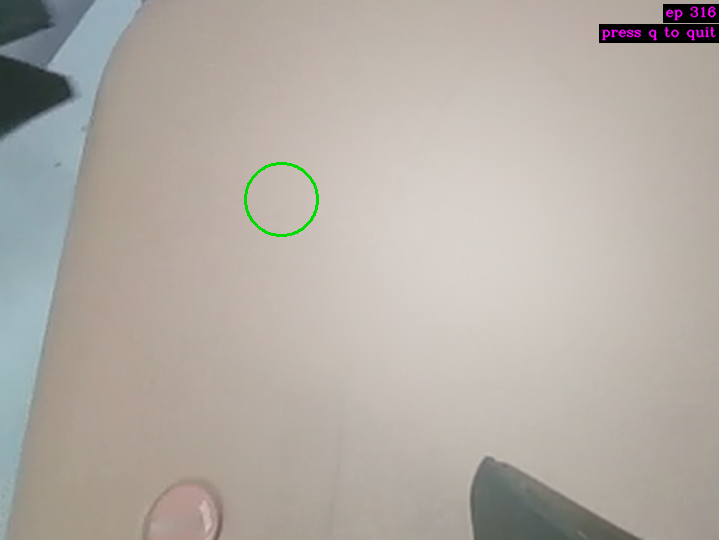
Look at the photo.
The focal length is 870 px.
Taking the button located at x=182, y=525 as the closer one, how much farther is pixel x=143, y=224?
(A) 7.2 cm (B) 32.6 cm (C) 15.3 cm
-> A
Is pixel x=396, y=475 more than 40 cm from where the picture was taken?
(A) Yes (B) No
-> B
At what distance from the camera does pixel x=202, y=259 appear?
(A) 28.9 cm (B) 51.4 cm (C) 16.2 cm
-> A
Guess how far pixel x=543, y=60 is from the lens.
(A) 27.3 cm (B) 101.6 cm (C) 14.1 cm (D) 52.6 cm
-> A
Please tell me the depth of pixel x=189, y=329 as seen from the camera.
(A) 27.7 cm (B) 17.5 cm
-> A
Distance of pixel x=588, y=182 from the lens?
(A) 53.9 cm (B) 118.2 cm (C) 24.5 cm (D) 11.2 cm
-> C
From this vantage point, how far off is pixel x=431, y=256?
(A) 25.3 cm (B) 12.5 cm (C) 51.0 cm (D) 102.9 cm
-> A
